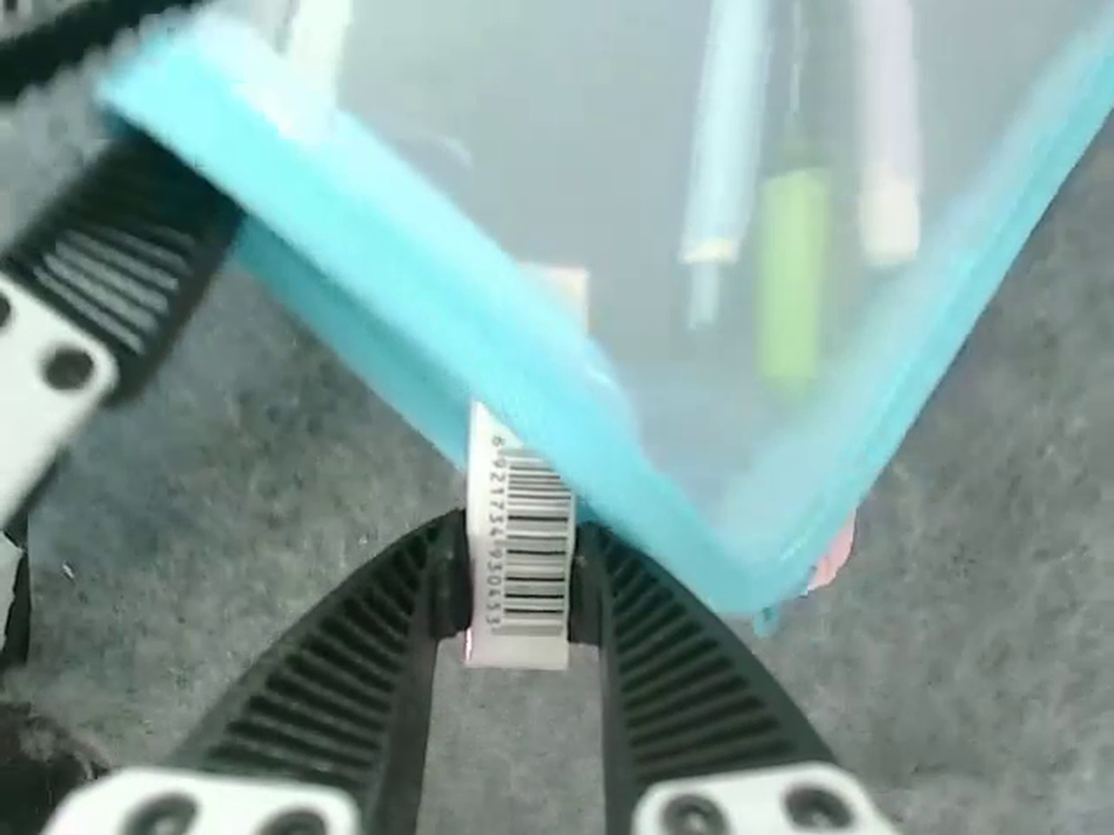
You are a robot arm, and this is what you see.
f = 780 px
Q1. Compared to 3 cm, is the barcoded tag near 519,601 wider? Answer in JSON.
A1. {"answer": false}

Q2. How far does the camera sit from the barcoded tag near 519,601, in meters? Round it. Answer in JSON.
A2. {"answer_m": 0.13}

